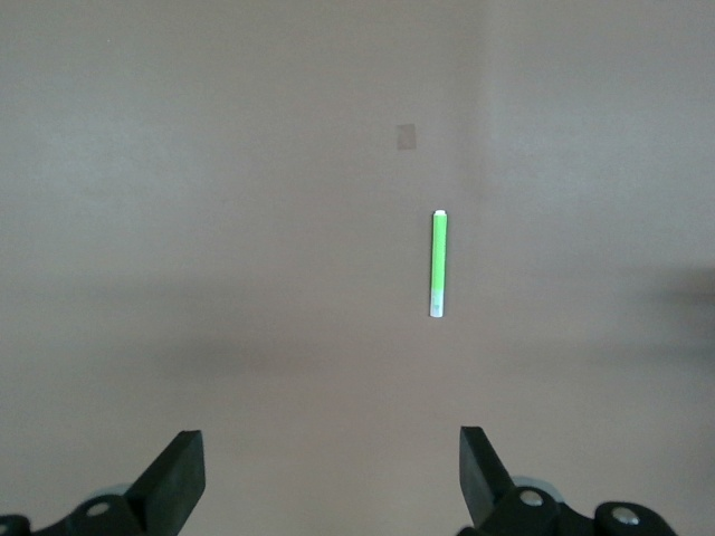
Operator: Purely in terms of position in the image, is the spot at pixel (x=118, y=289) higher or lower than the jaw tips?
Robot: The spot at pixel (x=118, y=289) is higher in the image.
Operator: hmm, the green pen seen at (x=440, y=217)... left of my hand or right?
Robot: Right!
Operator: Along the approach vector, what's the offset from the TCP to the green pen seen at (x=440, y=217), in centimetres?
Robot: The green pen seen at (x=440, y=217) is 37.4cm ahead.
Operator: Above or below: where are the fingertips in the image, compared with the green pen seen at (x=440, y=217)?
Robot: In the image, the fingertips are below the green pen seen at (x=440, y=217).
